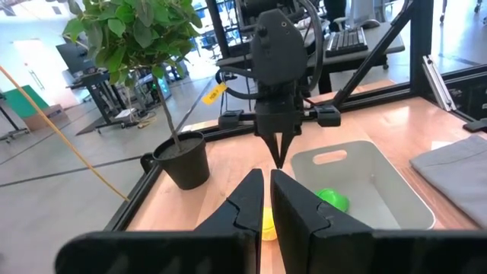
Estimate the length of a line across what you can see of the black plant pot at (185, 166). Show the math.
True size ≈ 9.4 cm
Edge pixels: (164, 169), (206, 154)
Size in the image = √((206 - 164)² + (169 - 154)²) = 45 px
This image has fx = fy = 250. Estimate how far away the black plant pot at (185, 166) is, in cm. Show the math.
Distance = focal length · true size / size in the image = 250 · 9.4 / 45 = 52.2 cm
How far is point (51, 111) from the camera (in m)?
5.260
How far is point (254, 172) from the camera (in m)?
0.102
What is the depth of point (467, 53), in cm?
281.5
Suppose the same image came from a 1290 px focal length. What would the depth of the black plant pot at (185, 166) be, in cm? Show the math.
Distance = focal length · true size / size in the image = 1290 · 9.4 / 45 = 269.5 cm
